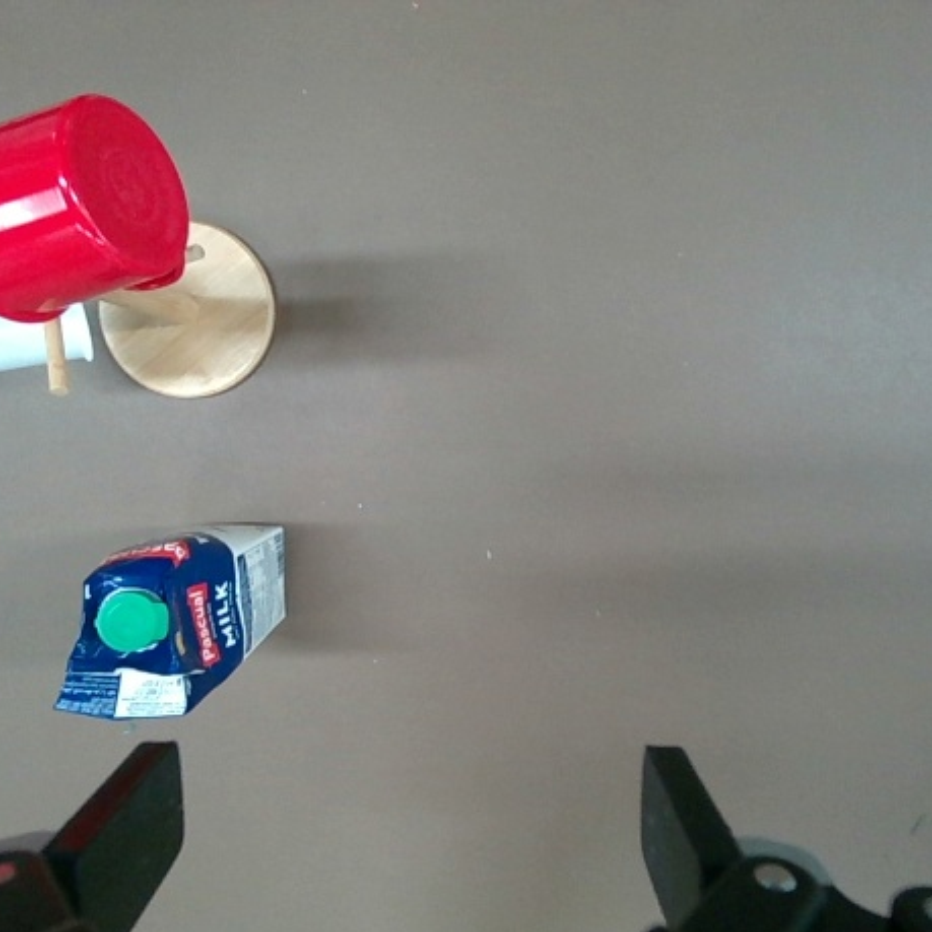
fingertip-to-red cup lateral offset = 0.131 m to the left
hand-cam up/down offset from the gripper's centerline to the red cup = 0.152 m up
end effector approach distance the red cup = 0.121 m
